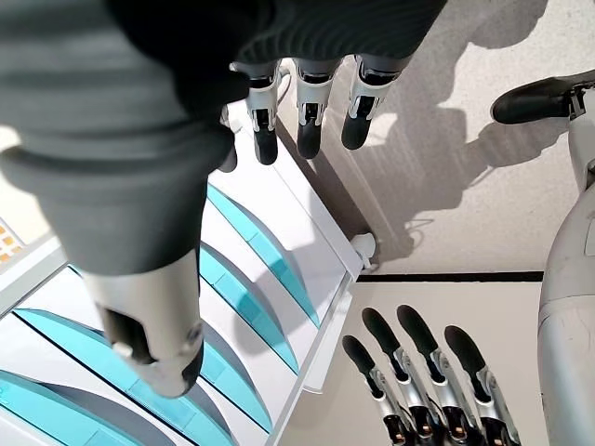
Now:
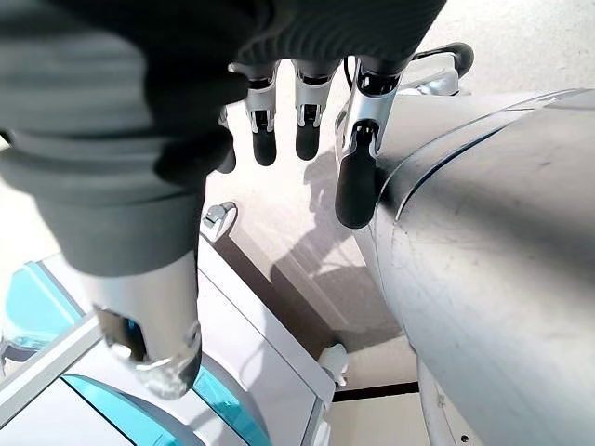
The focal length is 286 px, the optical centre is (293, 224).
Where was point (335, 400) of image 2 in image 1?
[353, 280]
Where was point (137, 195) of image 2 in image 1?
on the gripper
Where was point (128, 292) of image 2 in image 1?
on the gripper
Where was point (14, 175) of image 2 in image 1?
on the gripper
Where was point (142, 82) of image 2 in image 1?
on the gripper
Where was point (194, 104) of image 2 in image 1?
on the gripper
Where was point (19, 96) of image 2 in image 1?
on the gripper
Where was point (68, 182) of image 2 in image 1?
on the gripper
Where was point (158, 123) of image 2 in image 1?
on the gripper
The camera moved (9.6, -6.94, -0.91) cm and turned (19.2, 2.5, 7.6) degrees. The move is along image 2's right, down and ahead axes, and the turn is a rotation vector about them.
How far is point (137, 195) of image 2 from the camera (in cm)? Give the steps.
Match in image 1: it moves with the camera, so can't triangulate
Depth by eye ~ 5.0 cm
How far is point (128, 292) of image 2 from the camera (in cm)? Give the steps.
Match in image 1: it moves with the camera, so can't triangulate
Depth by eye ~ 6.0 cm
